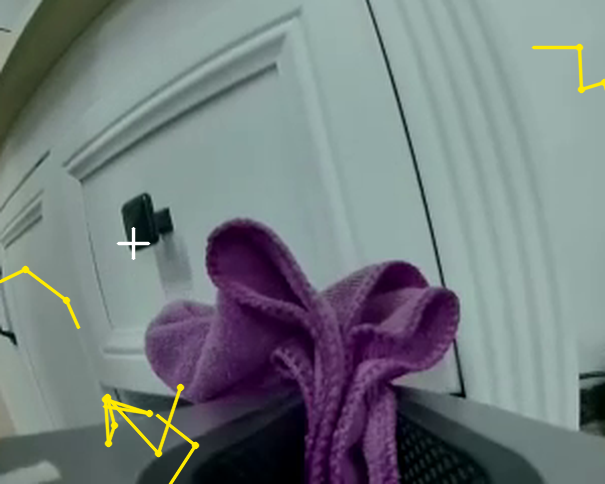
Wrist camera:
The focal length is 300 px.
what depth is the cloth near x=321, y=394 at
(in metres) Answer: approx. 0.083 m
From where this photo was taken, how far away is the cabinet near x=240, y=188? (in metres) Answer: approx. 0.157 m
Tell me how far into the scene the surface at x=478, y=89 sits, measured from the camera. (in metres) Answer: approx. 0.100 m
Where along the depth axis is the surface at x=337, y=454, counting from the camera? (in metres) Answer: approx. 0.079 m
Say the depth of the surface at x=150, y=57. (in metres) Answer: approx. 0.180 m
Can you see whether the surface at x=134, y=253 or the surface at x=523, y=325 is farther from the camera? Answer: the surface at x=134, y=253
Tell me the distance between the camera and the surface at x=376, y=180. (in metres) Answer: approx. 0.122 m
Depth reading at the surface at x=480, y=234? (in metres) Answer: approx. 0.105 m
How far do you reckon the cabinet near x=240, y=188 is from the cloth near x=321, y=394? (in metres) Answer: approx. 0.109 m
